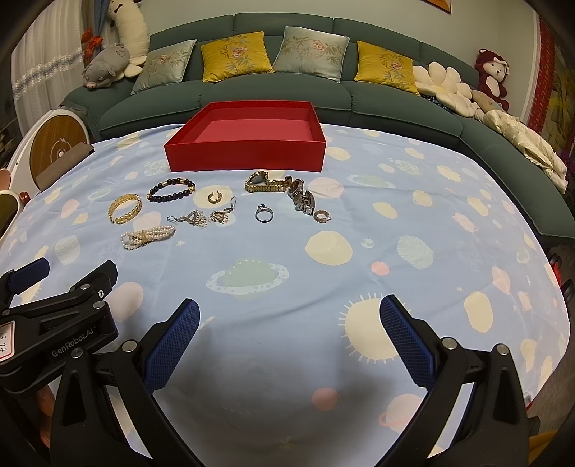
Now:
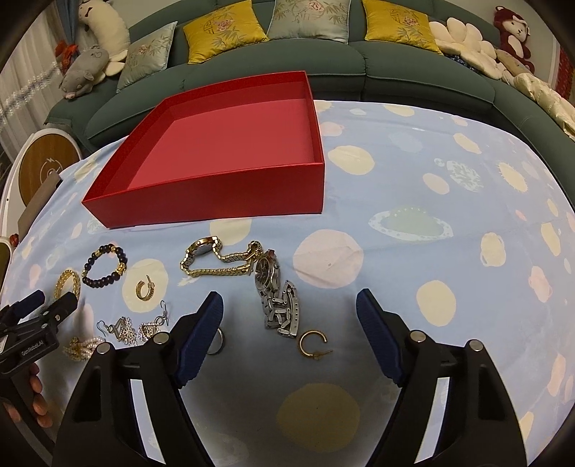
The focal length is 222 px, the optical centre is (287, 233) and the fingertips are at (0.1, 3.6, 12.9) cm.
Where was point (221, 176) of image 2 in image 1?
[265, 142]
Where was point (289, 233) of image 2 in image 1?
[304, 176]
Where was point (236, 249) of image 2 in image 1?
[276, 181]
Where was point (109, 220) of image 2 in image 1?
[179, 163]
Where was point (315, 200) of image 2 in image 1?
[318, 164]
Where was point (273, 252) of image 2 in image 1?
[299, 179]
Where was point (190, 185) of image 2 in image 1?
[244, 145]
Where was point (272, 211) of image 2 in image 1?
[292, 168]
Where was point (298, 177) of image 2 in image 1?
[310, 149]
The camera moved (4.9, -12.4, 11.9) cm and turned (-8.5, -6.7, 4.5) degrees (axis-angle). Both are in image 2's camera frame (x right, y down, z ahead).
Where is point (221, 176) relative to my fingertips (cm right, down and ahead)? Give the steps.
Same point in image 1: (265, 142)
Lens distortion: too large to triangulate
Depth by eye ≈ 13.7 cm
Right of the camera ≈ -4.3 cm
Down from the camera ≈ -3.7 cm
Offset = (right, down, depth) - fingertips = (-4.3, -3.7, 13.7) - (0.1, 3.6, 12.9) = (-4.4, -7.3, 0.8) cm
Between the fingers? no
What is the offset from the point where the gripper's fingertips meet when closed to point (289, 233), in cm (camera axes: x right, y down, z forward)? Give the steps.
Same point in image 1: (304, 176)
Lens distortion: small
With the camera's turn undone = (304, 176) rotated by (8.5, 6.7, -4.5) degrees = (326, 136)
Disparity in y = 136 - 233 = -97 px
Pixels from centre = 136 - 233 = -97 px
Depth = (focal length × move down - pixels from centre × move ahead) / disparity = (222 × (-12.4) - (-97) × 11.9) / (-97) = (-2752.8 - (-1154.3)) / (-97) = -1598.5 / (-97) = 16.5 cm
Right of the camera = (x - centre x) × depth / focal length = (289 - 287) × 16.5 / 222 = 0.1 cm
Down from the camera = (y - centre y) × depth / focal length = (233 - 233) × 16.5 / 222 = 0.0 cm
Offset = (right, down, depth) - fingertips = (0.1, 0.0, 16.5) - (0.1, 3.6, 12.9) = (0.0, -3.6, 3.6) cm
Between the fingers? no
